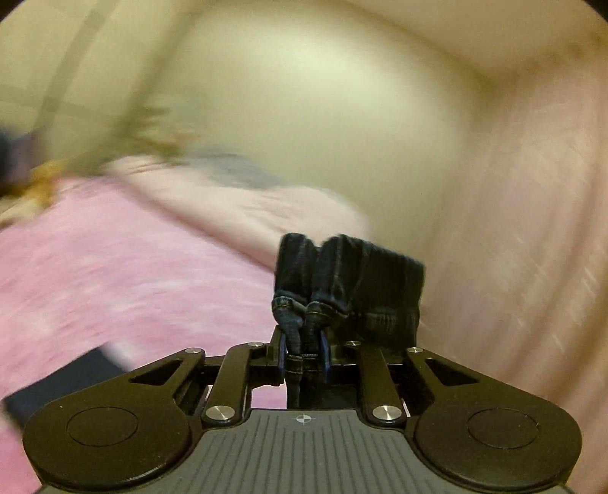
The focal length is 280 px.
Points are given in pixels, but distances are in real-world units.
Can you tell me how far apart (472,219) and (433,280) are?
51.5 cm

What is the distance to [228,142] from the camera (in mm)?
2051

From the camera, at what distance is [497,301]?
3.823 feet

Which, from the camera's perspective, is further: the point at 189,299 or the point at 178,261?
the point at 178,261

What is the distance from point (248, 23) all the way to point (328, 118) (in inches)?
47.74

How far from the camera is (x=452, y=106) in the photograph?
1916mm

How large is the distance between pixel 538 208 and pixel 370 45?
185.5cm

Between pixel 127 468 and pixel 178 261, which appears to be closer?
pixel 127 468

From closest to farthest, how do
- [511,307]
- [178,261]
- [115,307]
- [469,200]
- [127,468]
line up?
[127,468]
[115,307]
[178,261]
[511,307]
[469,200]

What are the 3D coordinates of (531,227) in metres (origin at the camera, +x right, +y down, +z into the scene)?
(1.156, -0.173, 1.087)

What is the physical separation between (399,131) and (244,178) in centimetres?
127.6

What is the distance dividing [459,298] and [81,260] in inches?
69.28

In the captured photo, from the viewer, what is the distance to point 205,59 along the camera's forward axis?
1883 mm

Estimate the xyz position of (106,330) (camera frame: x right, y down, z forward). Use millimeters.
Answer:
(-314, 110, 361)

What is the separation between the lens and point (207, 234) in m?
1.06

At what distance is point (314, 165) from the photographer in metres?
2.09

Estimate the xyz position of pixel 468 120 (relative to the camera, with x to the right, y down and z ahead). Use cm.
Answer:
(143.2, -122.5, 193.6)

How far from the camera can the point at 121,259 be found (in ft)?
1.93

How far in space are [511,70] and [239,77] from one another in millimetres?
2242

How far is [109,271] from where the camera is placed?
1.692ft

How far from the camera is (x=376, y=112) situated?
78.21 inches

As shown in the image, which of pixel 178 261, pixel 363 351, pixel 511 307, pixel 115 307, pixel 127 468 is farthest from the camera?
pixel 511 307

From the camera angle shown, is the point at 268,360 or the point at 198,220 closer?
the point at 268,360
